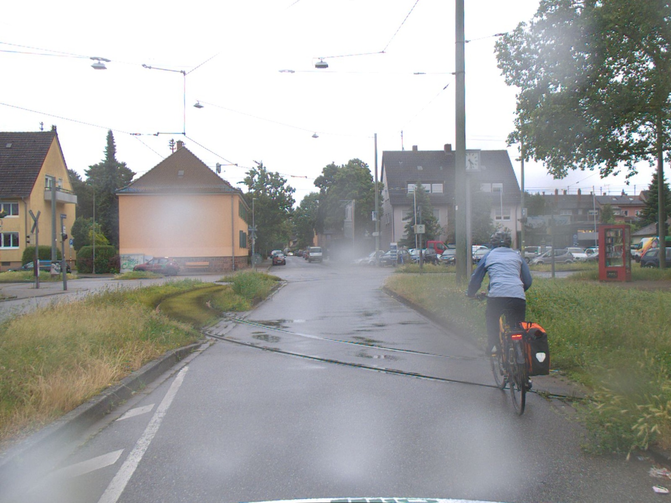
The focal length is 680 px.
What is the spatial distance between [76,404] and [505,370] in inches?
153

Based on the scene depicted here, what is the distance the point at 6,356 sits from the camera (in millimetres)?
7670

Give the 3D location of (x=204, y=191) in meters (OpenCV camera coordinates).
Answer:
(-11.53, -5.04, 60.04)

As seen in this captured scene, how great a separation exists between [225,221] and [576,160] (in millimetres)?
34681

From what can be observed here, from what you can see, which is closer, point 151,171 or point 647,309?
point 647,309

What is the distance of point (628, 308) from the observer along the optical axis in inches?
427

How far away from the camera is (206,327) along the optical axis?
14.0 metres

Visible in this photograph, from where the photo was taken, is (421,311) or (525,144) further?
(525,144)

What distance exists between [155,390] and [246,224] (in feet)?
221

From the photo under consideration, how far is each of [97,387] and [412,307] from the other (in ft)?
42.5

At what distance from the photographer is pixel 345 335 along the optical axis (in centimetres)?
1238

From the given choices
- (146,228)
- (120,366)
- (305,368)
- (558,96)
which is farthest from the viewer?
(146,228)

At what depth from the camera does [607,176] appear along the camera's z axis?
31.8 metres

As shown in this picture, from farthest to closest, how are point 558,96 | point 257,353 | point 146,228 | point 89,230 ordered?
1. point 89,230
2. point 146,228
3. point 558,96
4. point 257,353

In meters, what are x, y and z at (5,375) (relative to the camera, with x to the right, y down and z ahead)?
(-3.34, 1.20, 6.93)

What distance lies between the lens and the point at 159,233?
196ft

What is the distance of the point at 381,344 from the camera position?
11.2 metres

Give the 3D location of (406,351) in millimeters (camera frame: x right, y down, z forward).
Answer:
(1077, 1449, 10278)

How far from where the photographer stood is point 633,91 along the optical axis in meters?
24.2

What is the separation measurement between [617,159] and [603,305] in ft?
73.9

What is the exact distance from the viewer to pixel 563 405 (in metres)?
6.10

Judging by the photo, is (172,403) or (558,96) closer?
(172,403)

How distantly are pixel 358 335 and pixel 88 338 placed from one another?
5.29 meters
